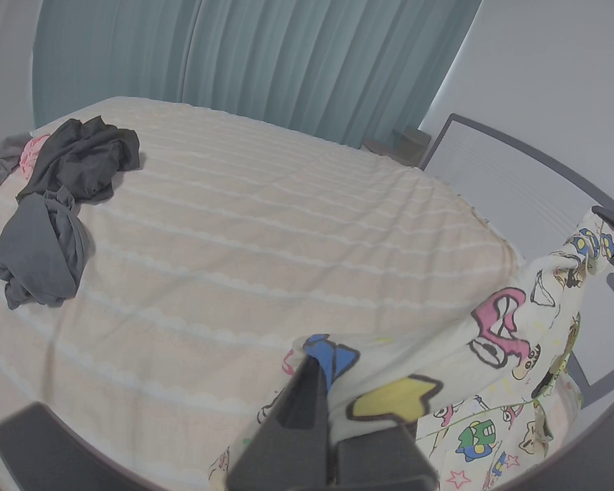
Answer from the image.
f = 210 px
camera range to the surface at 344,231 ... 18in
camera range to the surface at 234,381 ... 8in
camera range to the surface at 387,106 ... 51in
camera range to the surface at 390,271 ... 16in
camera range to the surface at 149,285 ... 10in
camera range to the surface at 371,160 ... 39in
